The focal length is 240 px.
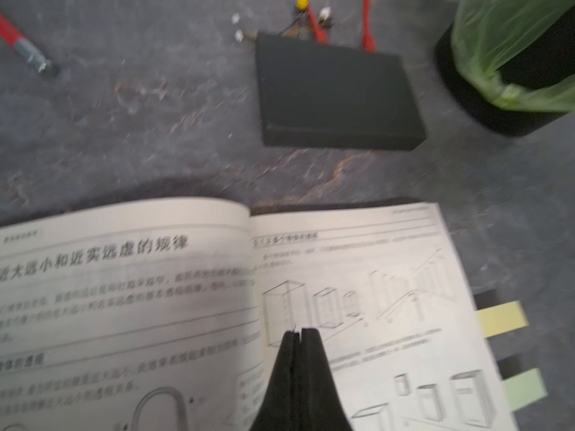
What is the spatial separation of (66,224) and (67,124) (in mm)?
85

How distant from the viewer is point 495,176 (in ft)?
0.884

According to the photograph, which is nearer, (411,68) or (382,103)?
(382,103)

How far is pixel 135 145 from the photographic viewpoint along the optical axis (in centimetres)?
18.5

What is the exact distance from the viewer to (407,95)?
23.8 centimetres

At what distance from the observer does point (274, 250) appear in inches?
6.70

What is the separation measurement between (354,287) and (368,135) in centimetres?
12.4

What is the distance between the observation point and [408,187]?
0.765ft

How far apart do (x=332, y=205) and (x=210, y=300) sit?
0.391 feet

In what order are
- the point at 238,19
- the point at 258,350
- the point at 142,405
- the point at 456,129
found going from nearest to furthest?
the point at 142,405 < the point at 258,350 < the point at 238,19 < the point at 456,129

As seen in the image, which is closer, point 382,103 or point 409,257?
point 409,257

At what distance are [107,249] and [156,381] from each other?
6.8 centimetres

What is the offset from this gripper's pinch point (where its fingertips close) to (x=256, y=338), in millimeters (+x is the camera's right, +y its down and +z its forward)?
(-22, 20, 50)

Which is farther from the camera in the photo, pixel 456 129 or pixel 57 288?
pixel 456 129

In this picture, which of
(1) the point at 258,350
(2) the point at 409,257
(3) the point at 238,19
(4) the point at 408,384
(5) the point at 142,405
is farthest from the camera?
(3) the point at 238,19

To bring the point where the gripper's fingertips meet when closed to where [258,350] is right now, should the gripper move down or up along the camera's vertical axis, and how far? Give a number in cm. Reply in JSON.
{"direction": "down", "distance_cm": 2.6}

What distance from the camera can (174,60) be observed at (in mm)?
217

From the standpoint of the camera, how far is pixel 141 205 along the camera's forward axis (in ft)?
0.447

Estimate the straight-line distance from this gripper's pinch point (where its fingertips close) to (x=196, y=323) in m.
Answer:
0.066

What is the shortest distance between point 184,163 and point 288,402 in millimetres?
170

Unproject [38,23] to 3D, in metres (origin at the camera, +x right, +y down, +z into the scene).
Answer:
(-0.199, -0.143, 0.197)

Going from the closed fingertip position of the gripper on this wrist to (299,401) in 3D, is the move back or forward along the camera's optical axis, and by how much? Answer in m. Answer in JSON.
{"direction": "back", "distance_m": 0.028}

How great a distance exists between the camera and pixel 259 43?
213mm

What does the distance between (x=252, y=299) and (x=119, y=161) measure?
0.440ft

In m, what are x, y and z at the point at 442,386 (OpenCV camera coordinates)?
(0.111, 0.114, 0.171)

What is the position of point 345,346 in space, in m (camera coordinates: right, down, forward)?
(0.039, 0.082, 0.162)

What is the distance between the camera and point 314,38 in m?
0.268
